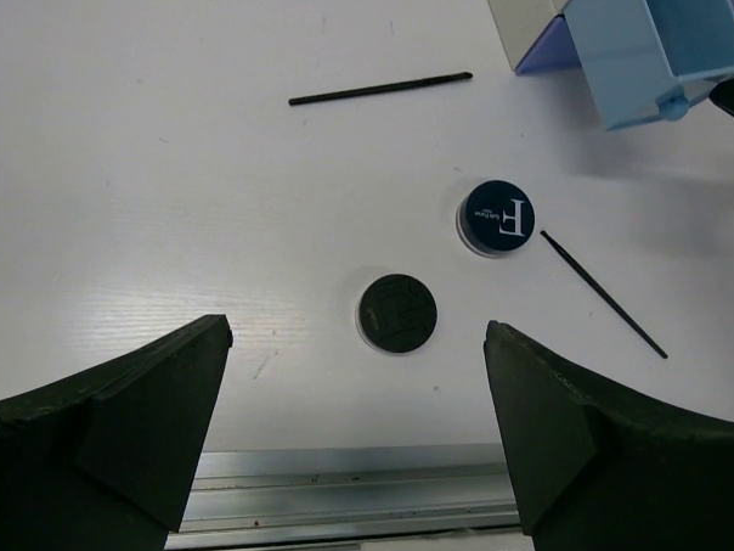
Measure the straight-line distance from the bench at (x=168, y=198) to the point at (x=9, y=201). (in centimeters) 11.6 centimeters
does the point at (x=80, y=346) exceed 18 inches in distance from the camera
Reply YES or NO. NO
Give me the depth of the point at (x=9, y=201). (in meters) 0.365 meters
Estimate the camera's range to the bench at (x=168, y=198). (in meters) 0.386 meters
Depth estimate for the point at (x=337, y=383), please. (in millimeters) 381 millimeters
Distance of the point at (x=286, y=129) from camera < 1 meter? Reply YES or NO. YES
